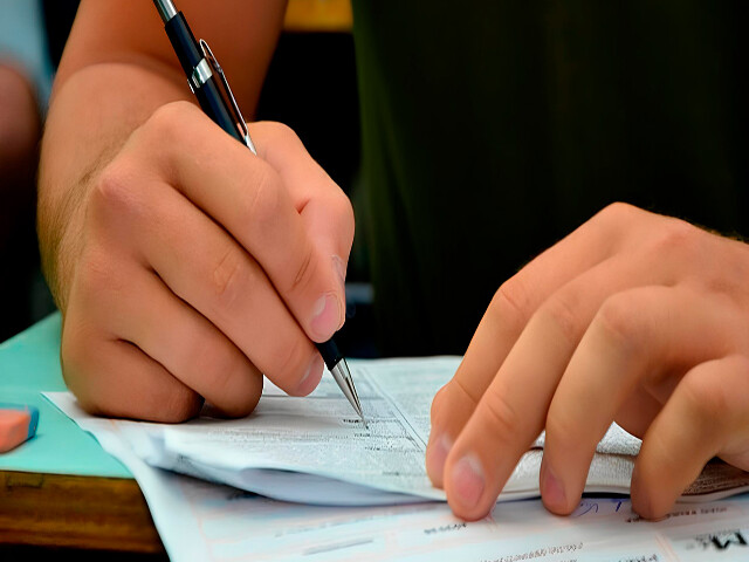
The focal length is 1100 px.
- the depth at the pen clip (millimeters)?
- 303 millimeters, roughly.
